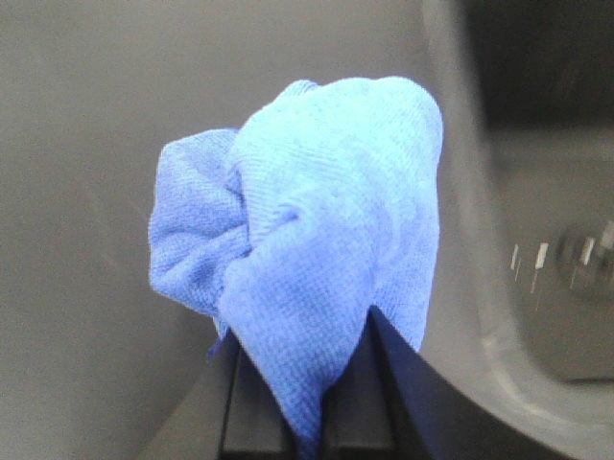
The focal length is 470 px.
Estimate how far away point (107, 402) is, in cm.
30.1
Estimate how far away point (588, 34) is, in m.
0.500
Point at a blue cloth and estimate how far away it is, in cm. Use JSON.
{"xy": [295, 219], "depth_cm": 9.7}
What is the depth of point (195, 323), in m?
0.326
